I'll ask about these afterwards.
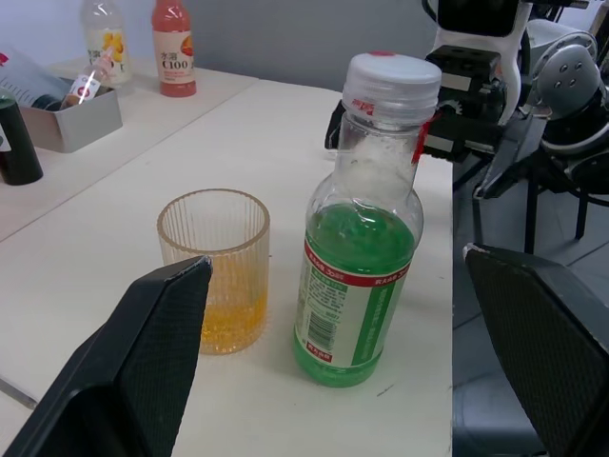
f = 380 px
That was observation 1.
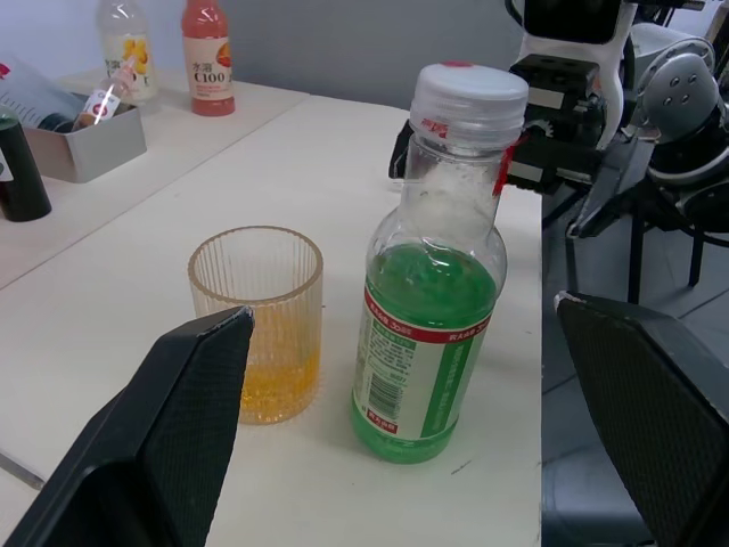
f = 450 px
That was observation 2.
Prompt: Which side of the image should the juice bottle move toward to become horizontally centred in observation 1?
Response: right

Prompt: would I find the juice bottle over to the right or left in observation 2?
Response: left

